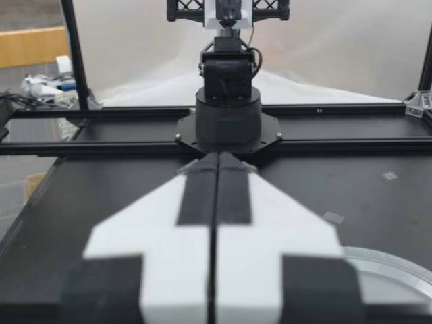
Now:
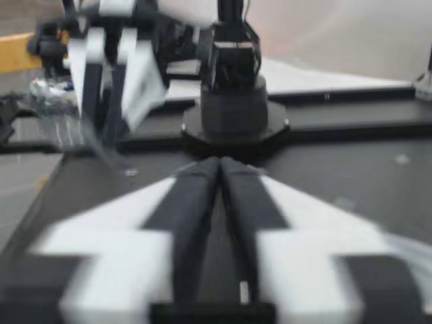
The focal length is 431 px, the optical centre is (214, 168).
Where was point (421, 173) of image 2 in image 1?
[408, 191]
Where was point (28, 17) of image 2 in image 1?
[24, 14]
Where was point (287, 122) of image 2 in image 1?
[279, 135]
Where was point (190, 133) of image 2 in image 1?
[184, 142]
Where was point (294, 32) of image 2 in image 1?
[290, 46]
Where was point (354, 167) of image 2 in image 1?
[343, 182]
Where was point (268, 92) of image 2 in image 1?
[262, 105]
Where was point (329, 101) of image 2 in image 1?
[321, 116]
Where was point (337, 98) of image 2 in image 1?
[330, 113]
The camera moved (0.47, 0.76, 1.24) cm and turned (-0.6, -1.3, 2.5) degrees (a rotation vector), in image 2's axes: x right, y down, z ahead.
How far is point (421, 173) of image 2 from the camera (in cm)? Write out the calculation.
Match in image 1: (408, 191)
Lens distortion: small
Without the rotation = (408, 191) rotated by (0.6, 1.3, -2.5) degrees = (421, 178)
Shift in y = 178 - 173 = 5 px, too small to triangulate
Depth ~ 66.9 cm
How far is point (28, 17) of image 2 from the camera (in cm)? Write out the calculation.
Match in image 1: (24, 14)
Lens distortion: small
Without the rotation = (24, 14) rotated by (0.6, 1.3, -2.5) degrees = (28, 19)
Shift in y = 19 - 17 = 2 px, too small to triangulate
Depth ~ 484.6 cm
